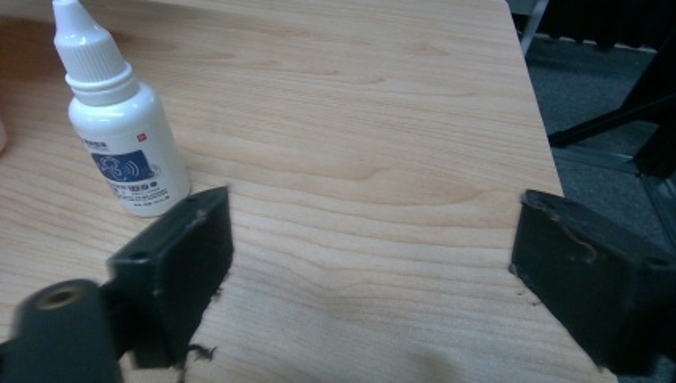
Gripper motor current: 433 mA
Tell me the distance from the camera to the point seen at [120, 136]. A rough figure will do. Reply in plain English.
The point seen at [120, 136] appears at a camera distance of 13 cm.

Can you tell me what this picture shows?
A small white bottle with a pointed cap stands on a light wood-grain table, with dark gripper fingers reaching in from both sides.

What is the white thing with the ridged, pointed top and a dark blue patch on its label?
A small plastic bottle

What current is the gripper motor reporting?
The gripper motor is reporting 433 mA.

Distance, the point seen at [120, 136] to pixel [410, 363]? A rough figure will do. Reply in plain English.
A straight line from the point seen at [120, 136] to pixel [410, 363] would be 13 cm long.

